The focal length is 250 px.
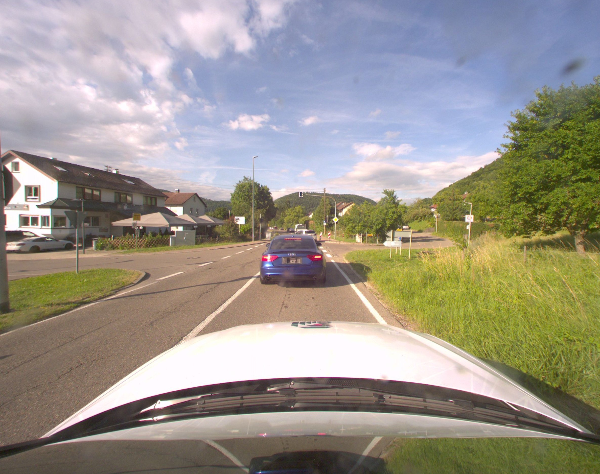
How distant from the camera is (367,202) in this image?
29.8 metres

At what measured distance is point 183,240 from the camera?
25.2 m

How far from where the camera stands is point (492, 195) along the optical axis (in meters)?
11.7

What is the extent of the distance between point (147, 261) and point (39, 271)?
4.49m

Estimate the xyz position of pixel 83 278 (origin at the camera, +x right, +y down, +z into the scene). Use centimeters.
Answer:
(-784, 148, 924)

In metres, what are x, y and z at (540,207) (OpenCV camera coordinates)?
(10.24, -1.26, 10.03)

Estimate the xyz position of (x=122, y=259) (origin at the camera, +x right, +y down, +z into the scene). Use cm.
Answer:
(-1147, 143, 1642)

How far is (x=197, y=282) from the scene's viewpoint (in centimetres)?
759

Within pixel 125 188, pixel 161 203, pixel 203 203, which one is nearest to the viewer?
pixel 125 188

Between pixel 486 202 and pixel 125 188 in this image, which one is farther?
pixel 125 188

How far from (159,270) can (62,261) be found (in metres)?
11.7

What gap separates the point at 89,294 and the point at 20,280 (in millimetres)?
6254

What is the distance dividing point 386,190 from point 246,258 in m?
21.8

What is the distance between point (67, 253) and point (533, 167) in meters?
33.5

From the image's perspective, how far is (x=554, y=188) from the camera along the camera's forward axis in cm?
972

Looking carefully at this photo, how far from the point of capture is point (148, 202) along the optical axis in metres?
39.2

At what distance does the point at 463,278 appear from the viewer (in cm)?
588

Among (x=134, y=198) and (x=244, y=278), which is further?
(x=134, y=198)

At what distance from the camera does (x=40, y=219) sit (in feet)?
89.8

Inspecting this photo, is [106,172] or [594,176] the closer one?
[594,176]

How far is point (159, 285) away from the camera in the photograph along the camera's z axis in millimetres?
7241

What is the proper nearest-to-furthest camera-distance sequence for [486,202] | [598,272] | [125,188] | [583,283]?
1. [583,283]
2. [598,272]
3. [486,202]
4. [125,188]

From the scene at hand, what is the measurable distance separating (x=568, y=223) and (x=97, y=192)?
44019mm
